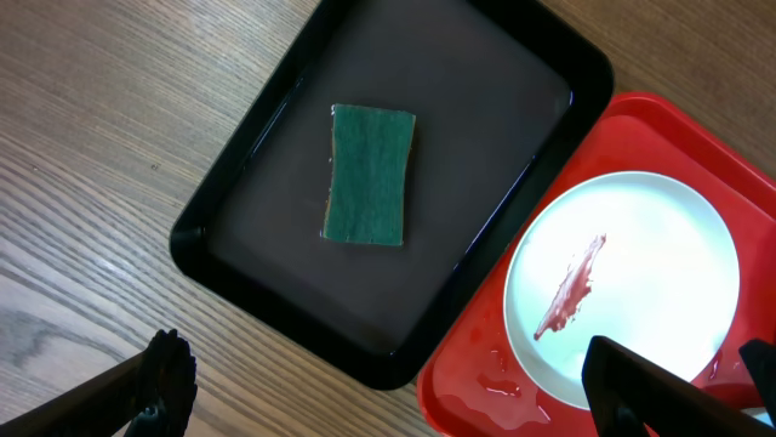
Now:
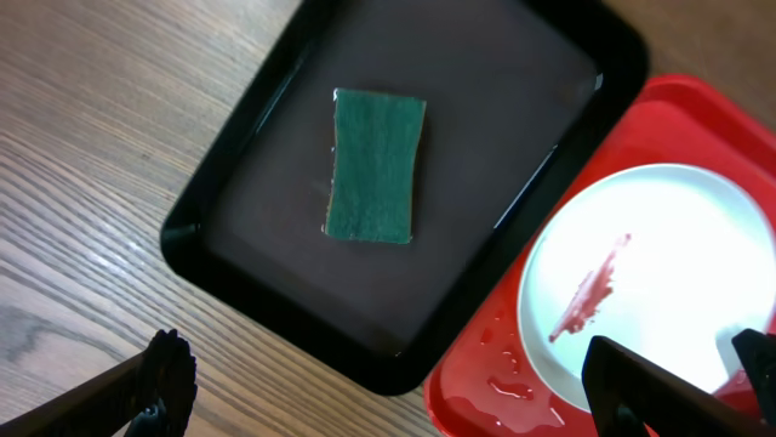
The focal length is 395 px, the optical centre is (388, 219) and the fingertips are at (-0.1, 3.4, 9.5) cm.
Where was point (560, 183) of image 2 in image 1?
[538, 190]
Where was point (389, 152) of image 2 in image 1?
[383, 162]
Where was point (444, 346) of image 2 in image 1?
[434, 344]
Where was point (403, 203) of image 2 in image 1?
[395, 208]
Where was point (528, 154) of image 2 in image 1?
[509, 163]
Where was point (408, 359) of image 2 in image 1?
[401, 357]
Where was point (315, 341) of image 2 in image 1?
[313, 341]
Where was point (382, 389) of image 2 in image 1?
[377, 384]
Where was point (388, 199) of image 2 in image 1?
[381, 205]
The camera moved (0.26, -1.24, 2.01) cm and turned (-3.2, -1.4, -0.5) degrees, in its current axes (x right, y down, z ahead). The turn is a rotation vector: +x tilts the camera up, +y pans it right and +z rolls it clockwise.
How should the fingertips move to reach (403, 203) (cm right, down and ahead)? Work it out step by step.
In image 1: (395, 208)
Lens distortion: small
Corrected for the turn = (395, 208) rotated by (3.2, 1.4, 0.5) degrees = (405, 186)
Shift in y = 186 − 203 = -17 px
Pixels from centre = 186 − 219 = -33 px
Depth = (focal length × move down − pixels from centre × move ahead) ÷ shift = (395 × (-1.24) − (-33) × 2.01) ÷ (-17) = (-489.8 − (-66.33)) ÷ (-17) = -423.47 ÷ (-17) = 24.9 cm
Right of the camera = (x − centre x) × depth ÷ focal length = (403 − 388) × 24.9 ÷ 395 = 0.9 cm
Down from the camera = (y − centre y) × depth ÷ focal length = (203 − 219) × 24.9 ÷ 395 = -1.0 cm
From the fingertips = (right, down, depth) − fingertips = (0.9, -1.0, 24.9) − (-0.1, 3.4, 9.5) = (1.0, -4.4, 15.4) cm
Between the fingers? no
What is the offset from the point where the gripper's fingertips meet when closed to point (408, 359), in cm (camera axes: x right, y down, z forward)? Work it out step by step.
In image 1: (401, 357)
Lens distortion: small
Corrected for the turn = (401, 357) rotated by (3.2, 1.4, 0.5) degrees = (409, 333)
Shift in y = 333 − 359 = -26 px
Pixels from centre = 333 − 219 = 114 px
Depth = (focal length × move down − pixels from centre × move ahead) ÷ shift = (395 × (-1.24) − 114 × 2.01) ÷ (-26) = (-489.8 − 229.14) ÷ (-26) = -718.94 ÷ (-26) = 27.7 cm
Right of the camera = (x − centre x) × depth ÷ focal length = (408 − 388) × 27.7 ÷ 395 = 1.4 cm
Down from the camera = (y − centre y) × depth ÷ focal length = (359 − 219) × 27.7 ÷ 395 = 9.8 cm
From the fingertips = (right, down, depth) − fingertips = (1.4, 9.8, 27.7) − (-0.1, 3.4, 9.5) = (1.5, 6.4, 18.2) cm
Between the fingers? no
